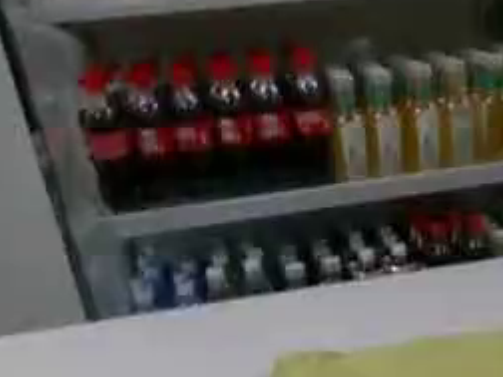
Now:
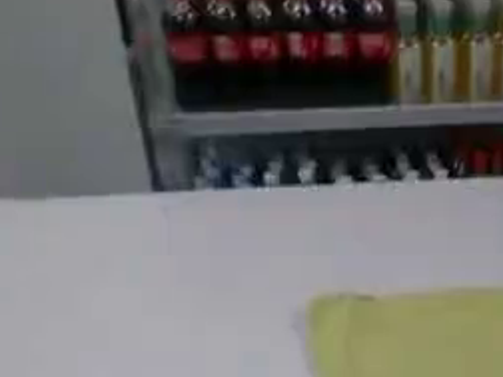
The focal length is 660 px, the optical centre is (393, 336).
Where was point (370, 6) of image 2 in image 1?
[304, 83]
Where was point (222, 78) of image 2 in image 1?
[150, 173]
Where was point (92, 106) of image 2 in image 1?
[20, 213]
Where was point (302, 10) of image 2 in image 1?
[231, 94]
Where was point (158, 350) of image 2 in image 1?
out of view
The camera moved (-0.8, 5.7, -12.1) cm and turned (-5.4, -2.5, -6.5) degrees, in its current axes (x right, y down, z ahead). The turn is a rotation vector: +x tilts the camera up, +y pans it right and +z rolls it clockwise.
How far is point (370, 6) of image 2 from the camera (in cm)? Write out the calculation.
Match in image 1: (304, 83)
Lens distortion: small
Corrected for the turn = (304, 83) rotated by (5.4, 2.5, 6.5) degrees = (364, 3)
Parallax in x = 364 - 370 = -6 px, too small to triangulate
Depth ≈ 126.2 cm
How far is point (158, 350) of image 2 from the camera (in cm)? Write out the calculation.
Match in image 1: out of view, so can't triangulate
Depth ≈ 42.1 cm
